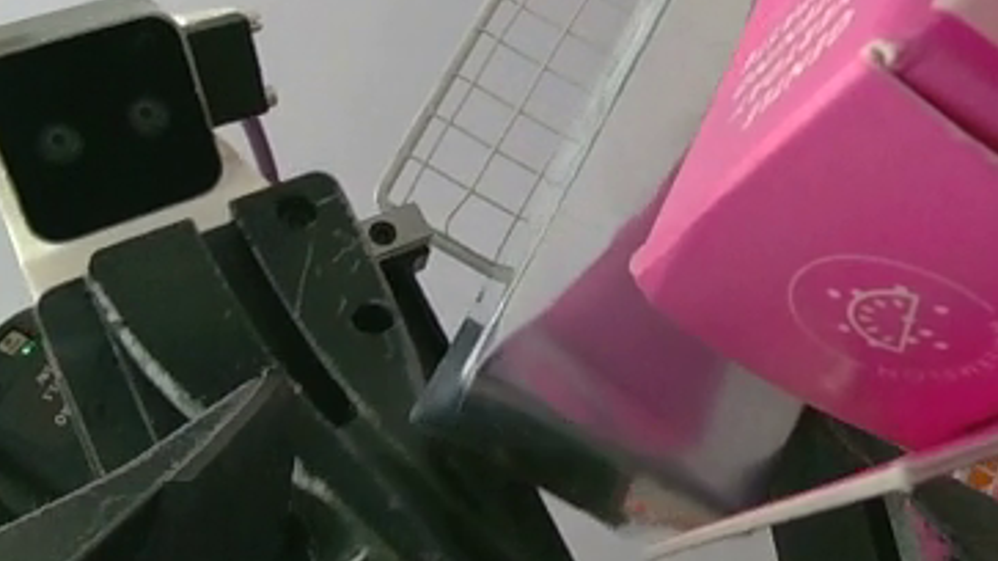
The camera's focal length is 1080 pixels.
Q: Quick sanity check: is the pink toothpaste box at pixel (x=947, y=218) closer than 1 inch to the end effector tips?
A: No
